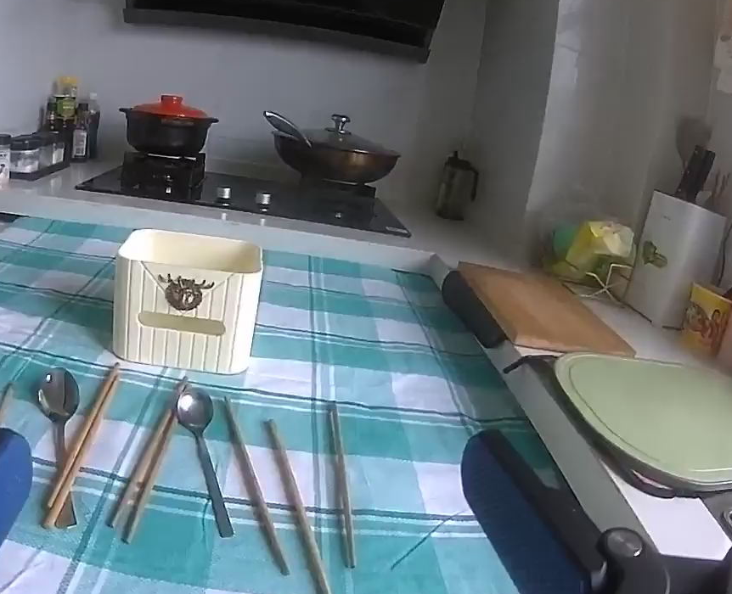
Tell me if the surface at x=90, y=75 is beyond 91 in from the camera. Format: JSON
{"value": false}
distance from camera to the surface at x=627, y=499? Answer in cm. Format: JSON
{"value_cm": 40.3}
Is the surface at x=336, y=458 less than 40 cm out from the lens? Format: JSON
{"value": false}
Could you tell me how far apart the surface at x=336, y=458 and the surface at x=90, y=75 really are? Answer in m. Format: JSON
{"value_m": 1.424}
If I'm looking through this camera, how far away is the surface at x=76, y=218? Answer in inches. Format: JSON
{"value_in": 36.7}
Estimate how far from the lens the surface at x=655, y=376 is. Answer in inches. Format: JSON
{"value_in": 25.6}
